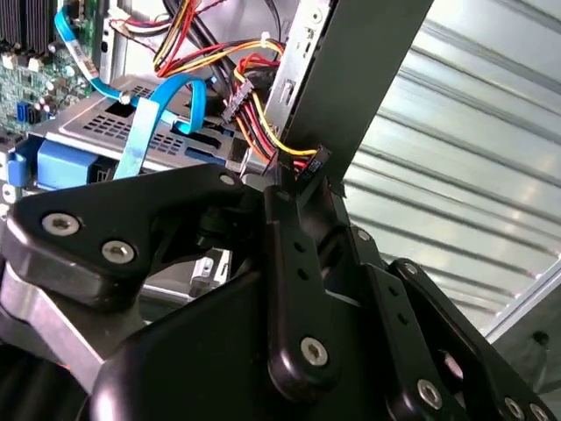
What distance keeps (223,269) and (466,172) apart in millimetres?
296

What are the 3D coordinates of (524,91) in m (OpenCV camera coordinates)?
(0.234, -0.112, 0.328)

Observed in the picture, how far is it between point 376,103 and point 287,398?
0.13 m

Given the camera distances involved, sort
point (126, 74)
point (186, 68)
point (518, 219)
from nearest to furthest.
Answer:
1. point (186, 68)
2. point (126, 74)
3. point (518, 219)

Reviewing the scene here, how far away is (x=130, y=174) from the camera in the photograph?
137 millimetres

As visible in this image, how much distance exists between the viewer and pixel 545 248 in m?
0.43

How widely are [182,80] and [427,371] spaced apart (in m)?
0.15

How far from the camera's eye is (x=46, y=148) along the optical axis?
0.19 meters

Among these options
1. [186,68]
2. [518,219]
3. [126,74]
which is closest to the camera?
[186,68]

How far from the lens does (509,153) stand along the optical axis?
0.36 m

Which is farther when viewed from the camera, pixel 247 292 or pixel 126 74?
pixel 126 74

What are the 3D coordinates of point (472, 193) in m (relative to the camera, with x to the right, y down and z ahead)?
(0.219, -0.017, 0.390)

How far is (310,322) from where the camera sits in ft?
0.23

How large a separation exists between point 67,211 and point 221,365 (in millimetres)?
44

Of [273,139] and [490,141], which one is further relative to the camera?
[490,141]

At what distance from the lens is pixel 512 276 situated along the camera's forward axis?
1.513 ft

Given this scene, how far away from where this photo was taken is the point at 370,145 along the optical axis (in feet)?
1.18

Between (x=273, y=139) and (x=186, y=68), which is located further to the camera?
(x=186, y=68)

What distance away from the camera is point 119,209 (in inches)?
3.07

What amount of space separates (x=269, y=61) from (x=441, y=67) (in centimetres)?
21.1

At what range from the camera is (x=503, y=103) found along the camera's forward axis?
13.12 inches

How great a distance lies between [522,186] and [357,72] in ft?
1.11

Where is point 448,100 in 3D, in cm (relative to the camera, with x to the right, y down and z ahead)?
(16.3, -10.4, 33.2)
